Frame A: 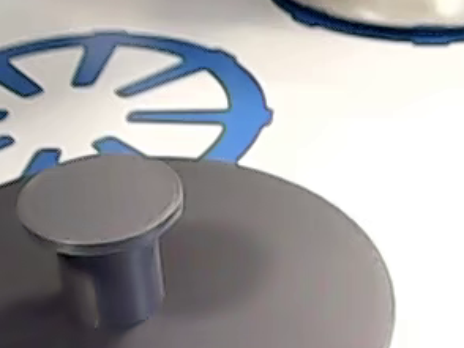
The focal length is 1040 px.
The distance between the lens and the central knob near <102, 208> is 16.1 centimeters.
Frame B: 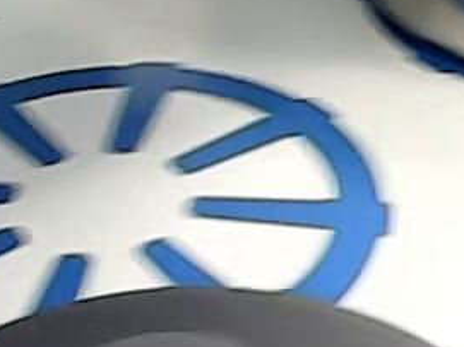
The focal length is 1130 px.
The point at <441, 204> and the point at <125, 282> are 5.3 centimeters apart.
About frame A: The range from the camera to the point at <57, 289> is 17.9 centimeters.
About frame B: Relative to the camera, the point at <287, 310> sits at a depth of 15.2 centimeters.
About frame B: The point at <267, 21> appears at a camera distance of 24.2 centimeters.
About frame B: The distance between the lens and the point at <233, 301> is 15.4 centimeters.
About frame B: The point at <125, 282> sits 16.6 centimeters from the camera.
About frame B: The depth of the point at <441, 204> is 18.1 centimeters.
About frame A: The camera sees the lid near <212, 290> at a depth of 17.6 centimeters.
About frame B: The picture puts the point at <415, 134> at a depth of 20.0 centimeters.
